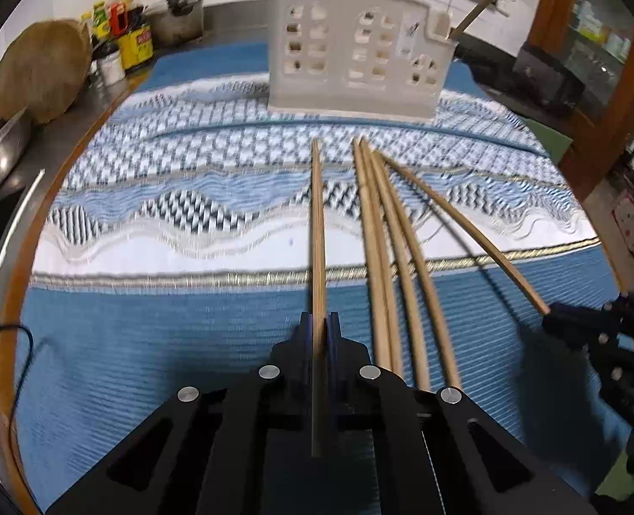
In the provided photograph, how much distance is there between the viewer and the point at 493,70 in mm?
608

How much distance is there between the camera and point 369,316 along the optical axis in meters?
0.146

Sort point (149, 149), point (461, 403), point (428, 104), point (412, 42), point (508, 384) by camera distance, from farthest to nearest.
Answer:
point (428, 104) > point (149, 149) > point (412, 42) > point (508, 384) > point (461, 403)

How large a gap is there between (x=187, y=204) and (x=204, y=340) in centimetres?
10.2

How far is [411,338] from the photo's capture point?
137mm

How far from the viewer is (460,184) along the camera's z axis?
8.36 inches

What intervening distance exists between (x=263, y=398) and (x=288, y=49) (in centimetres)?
25.7

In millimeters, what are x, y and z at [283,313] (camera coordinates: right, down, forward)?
(-19, 31, 143)

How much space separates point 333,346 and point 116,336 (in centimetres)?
13.5

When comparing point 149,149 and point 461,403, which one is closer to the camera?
point 461,403

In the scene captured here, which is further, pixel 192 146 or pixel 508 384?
pixel 192 146

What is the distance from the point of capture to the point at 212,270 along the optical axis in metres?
0.152

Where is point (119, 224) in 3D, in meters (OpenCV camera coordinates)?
(-0.155, -0.025, 0.163)

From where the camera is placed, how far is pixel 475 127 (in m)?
0.275

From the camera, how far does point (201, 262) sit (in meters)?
0.154

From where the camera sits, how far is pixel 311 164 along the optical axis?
206 millimetres

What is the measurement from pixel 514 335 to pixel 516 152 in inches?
10.76
